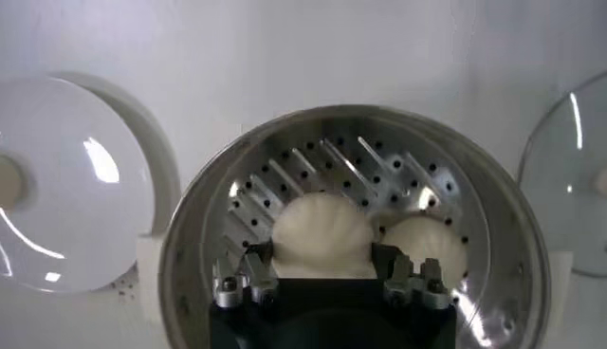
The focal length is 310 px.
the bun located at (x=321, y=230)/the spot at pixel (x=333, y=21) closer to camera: bun located at (x=321, y=230)
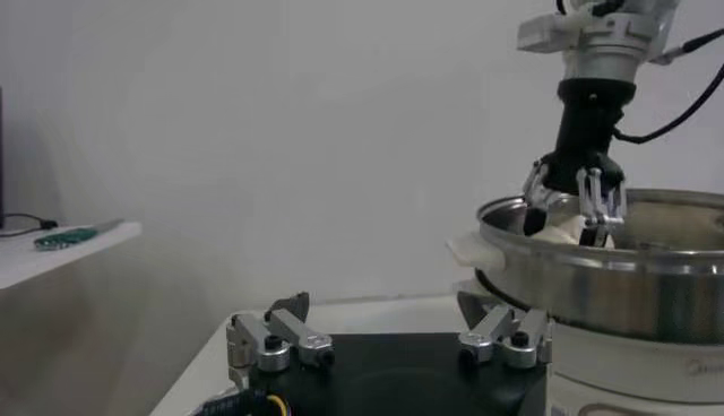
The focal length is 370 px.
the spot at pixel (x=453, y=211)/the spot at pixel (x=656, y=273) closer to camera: spot at pixel (x=656, y=273)
